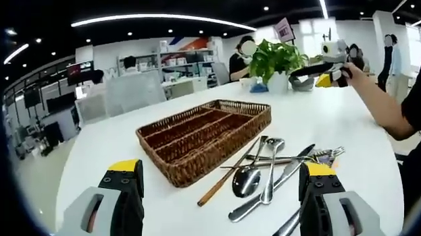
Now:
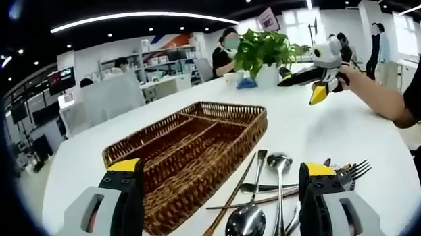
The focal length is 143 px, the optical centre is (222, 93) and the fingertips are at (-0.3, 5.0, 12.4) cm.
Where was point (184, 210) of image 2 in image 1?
[203, 167]
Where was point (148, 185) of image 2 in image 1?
[175, 153]
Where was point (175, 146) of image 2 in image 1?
[197, 128]
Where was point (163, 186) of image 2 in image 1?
[188, 155]
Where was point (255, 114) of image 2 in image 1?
[262, 110]
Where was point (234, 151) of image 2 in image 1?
[242, 131]
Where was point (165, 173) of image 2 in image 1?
[190, 145]
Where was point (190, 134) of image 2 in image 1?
[210, 122]
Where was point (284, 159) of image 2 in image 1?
[280, 141]
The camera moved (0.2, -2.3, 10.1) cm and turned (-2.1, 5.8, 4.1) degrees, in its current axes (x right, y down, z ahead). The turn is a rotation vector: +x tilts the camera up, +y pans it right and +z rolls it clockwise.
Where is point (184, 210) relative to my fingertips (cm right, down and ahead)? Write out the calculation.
In image 1: (203, 167)
Lens distortion: too large to triangulate
Estimated depth: about 13.2 cm
Right of the camera: about -4.9 cm
Down from the camera: about 14.8 cm
From the fingertips = (right, down, depth) - fingertips = (-4.9, 14.8, 13.2) - (-0.3, 5.0, 12.4) = (-4.6, 9.8, 0.8) cm
Would the fingertips close on that exact spot? no
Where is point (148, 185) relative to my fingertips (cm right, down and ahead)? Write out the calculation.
In image 1: (175, 153)
Lens distortion: too large to triangulate
Estimated depth: about 17.5 cm
Right of the camera: about -12.1 cm
Down from the camera: about 14.9 cm
From the fingertips = (right, down, depth) - fingertips = (-12.1, 14.9, 17.5) - (-0.3, 5.0, 12.4) = (-11.8, 9.9, 5.1) cm
Would the fingertips close on that exact spot? no
